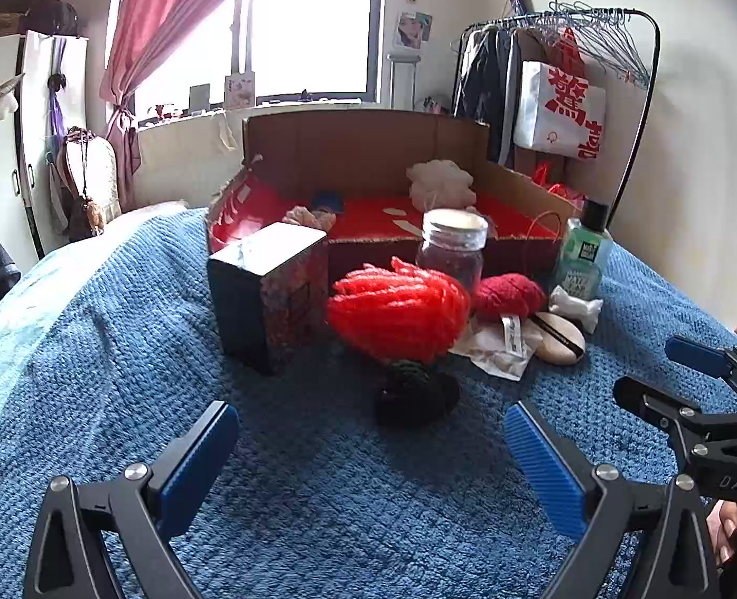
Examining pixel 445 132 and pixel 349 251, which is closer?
pixel 349 251

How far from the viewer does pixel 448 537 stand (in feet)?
0.335

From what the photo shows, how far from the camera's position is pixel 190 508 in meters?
0.063

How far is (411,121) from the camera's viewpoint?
0.430 meters

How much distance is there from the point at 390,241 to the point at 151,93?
2142 mm

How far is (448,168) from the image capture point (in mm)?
420

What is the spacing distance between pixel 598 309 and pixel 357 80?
196.3 cm

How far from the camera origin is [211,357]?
186mm

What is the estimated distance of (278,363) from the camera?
0.180 metres

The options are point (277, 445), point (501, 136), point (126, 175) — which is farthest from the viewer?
point (126, 175)

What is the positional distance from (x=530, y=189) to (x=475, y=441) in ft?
1.092

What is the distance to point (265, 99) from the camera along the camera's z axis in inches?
61.41

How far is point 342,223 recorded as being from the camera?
1.249ft

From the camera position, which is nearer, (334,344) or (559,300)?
(334,344)

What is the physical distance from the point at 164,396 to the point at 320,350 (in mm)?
103

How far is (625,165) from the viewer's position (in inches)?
31.41

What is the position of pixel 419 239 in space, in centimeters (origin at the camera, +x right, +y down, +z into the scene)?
(3.9, -4.7, 24.8)

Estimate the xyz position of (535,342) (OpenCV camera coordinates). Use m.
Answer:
(0.113, 0.028, 0.197)

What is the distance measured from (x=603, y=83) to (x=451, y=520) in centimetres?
140.0

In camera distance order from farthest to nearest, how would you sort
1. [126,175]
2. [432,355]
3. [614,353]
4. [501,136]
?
[126,175] > [501,136] > [614,353] > [432,355]

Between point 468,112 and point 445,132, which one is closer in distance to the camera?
point 445,132

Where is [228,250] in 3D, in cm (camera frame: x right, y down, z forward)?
(-7.7, -2.8, 16.7)

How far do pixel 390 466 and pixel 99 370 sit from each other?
0.200 meters
